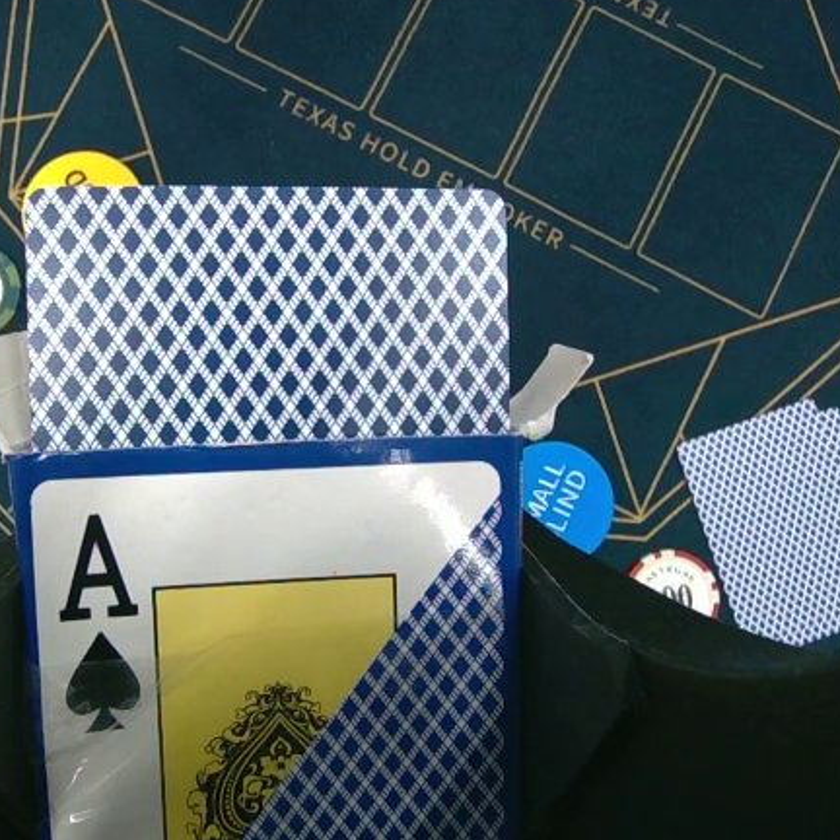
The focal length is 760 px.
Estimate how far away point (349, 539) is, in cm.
9.7
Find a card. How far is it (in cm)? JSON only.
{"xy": [218, 590], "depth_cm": 9.5}
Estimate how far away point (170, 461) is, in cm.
9.4
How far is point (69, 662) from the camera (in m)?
0.09
